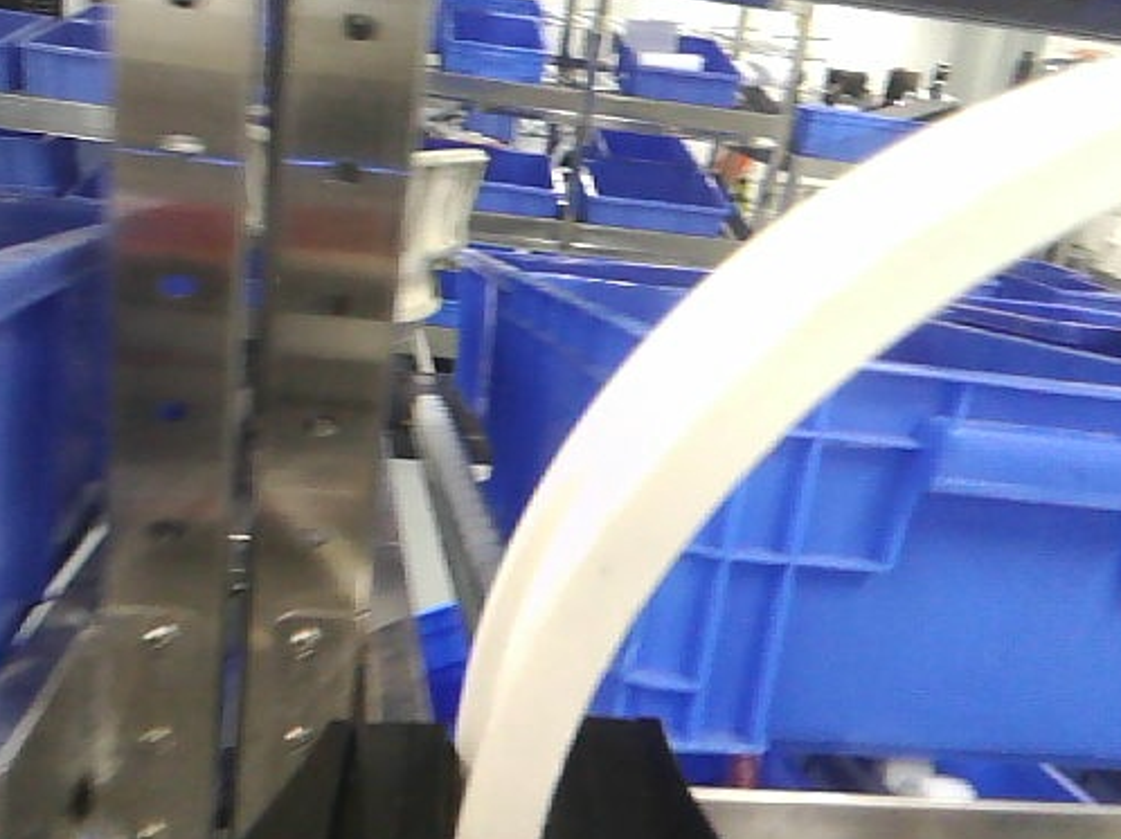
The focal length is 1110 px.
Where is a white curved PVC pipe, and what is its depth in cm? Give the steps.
Pixel: (721, 372)
Endpoints: (459, 757), (1116, 56)
Size in the image = √((1116 − 459)² + (757 − 56)²) = 961 px
Actual size ≈ 8.3 cm
Distance = focal length × actual size / size in the image = 1110 × 8.3 / 961 = 9.6 cm
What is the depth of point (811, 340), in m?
0.088
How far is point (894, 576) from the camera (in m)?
0.436
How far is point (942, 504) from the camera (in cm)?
42.0
